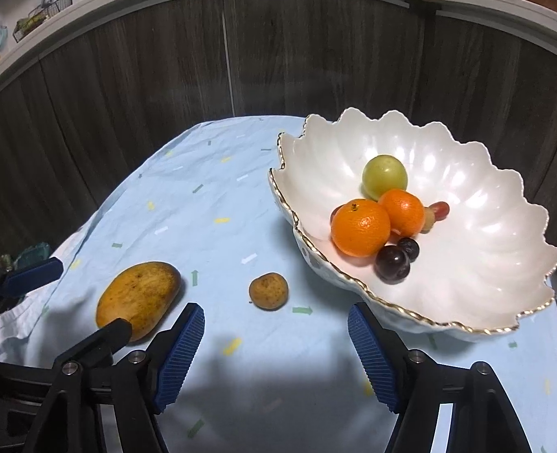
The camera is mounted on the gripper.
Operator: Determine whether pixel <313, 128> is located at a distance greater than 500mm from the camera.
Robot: No
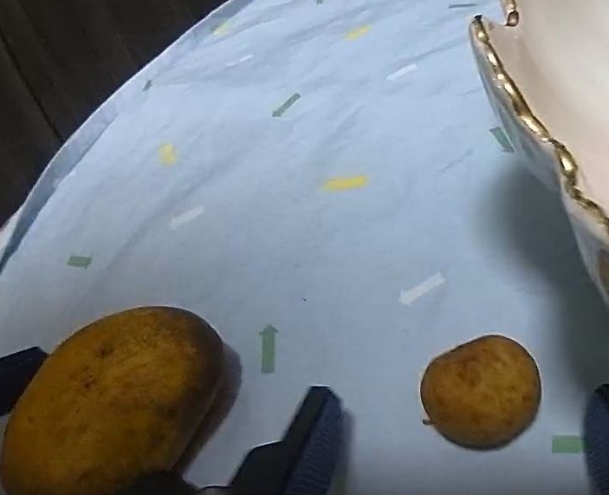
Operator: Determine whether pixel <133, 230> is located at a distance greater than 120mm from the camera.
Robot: Yes
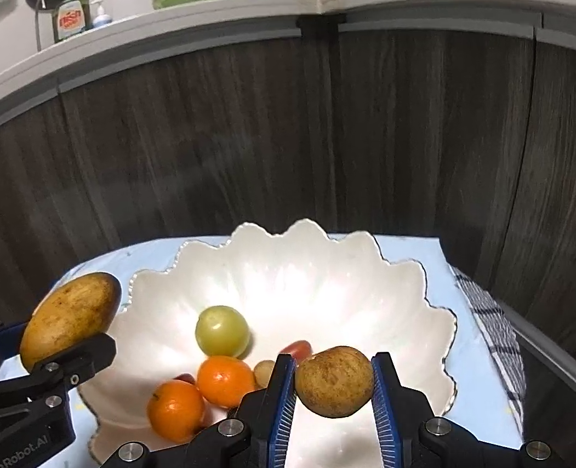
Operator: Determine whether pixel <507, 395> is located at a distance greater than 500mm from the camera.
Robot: No
